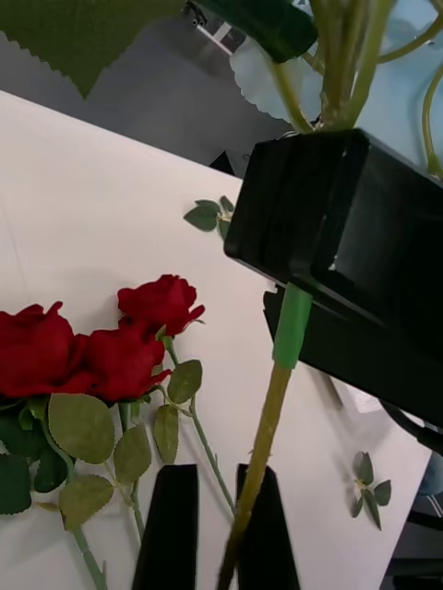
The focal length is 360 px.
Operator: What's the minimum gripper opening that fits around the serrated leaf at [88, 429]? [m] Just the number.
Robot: 0.049
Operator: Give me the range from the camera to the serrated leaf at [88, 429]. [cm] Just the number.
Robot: 27.6
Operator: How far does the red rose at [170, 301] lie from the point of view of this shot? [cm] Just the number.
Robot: 34.9
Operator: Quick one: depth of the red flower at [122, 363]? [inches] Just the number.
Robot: 11.4
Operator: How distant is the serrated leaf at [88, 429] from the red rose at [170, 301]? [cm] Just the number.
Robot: 13.2
